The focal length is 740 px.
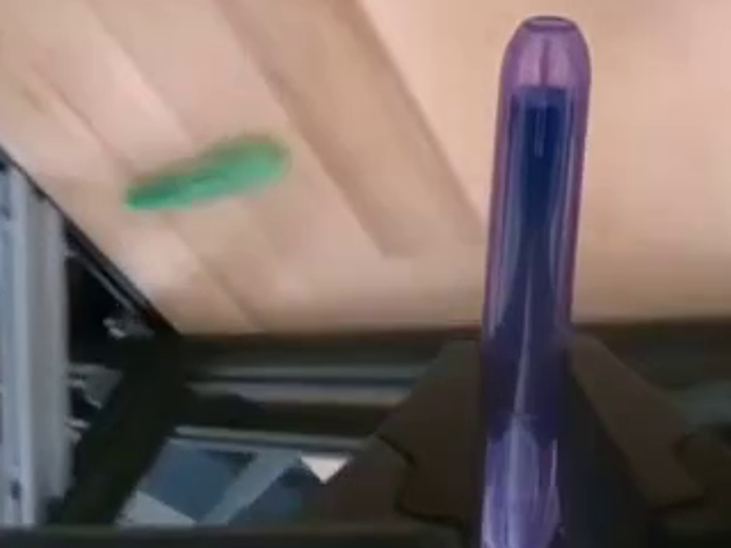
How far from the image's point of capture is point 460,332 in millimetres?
286

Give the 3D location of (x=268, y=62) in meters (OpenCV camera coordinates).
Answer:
(-0.029, -0.063, 0.223)

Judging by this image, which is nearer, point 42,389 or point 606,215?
point 606,215

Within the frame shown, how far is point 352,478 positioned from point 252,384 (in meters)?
0.293

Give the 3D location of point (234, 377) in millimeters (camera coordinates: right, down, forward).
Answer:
(-60, 48, 356)

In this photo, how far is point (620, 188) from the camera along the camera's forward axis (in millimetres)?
205

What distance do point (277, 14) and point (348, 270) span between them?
0.108 m

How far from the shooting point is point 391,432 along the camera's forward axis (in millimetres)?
74

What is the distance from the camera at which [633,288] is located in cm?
23.2

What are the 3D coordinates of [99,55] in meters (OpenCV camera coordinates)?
(-0.087, -0.072, 0.251)

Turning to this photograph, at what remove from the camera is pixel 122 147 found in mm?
285

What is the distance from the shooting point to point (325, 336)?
0.329 meters

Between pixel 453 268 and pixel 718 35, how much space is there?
0.123 meters

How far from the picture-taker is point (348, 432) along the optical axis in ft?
1.141

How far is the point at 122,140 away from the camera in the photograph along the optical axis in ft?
0.926

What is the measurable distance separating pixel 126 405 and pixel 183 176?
132mm

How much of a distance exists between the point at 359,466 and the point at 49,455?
30.2 centimetres

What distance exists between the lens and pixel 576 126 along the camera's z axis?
8.4cm

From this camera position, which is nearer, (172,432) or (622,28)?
(622,28)

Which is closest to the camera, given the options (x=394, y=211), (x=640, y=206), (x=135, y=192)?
(x=640, y=206)

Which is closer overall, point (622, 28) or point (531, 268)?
point (531, 268)

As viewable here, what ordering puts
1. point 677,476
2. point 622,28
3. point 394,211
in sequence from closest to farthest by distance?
point 677,476, point 622,28, point 394,211
